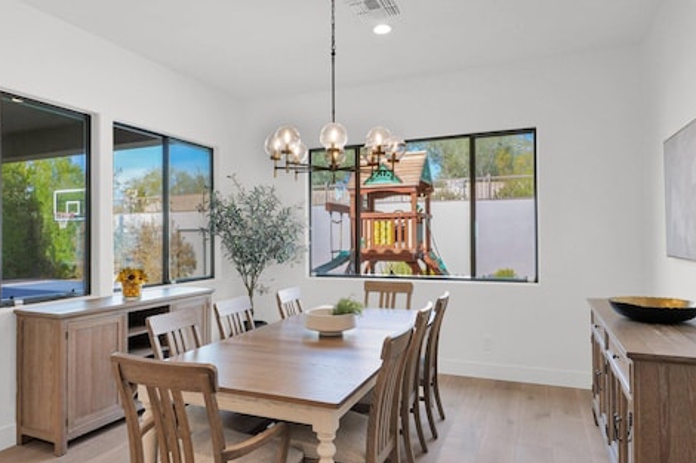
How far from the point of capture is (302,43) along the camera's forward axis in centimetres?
427

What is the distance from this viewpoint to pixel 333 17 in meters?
3.74

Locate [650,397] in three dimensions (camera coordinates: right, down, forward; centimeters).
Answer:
(124, 69, 217)

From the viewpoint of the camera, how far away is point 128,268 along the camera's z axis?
4200 mm

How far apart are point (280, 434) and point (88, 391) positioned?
2.01 meters

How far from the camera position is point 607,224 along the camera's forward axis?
4633 mm

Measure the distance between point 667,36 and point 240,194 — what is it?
4102 millimetres

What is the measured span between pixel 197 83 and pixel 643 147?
4292 mm

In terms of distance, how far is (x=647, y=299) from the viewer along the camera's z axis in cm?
334

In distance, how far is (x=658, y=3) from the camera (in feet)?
12.4

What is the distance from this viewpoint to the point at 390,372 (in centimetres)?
219

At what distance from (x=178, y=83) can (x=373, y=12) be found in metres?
2.30

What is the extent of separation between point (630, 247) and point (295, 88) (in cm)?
365

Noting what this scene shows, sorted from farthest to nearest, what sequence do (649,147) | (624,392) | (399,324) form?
(649,147), (399,324), (624,392)

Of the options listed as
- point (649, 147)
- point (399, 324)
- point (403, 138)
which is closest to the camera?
point (399, 324)

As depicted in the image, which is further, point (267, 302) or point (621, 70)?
point (267, 302)

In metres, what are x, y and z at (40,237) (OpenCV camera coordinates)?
(-2.34, 0.05, 3.66)

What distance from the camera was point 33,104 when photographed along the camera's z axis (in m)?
3.60

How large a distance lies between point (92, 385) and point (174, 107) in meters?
2.79

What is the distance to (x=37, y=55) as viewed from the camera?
3.50 meters

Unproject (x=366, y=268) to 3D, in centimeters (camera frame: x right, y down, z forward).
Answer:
(19, 41, 558)

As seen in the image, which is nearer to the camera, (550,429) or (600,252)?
(550,429)

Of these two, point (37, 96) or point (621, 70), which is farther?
point (621, 70)
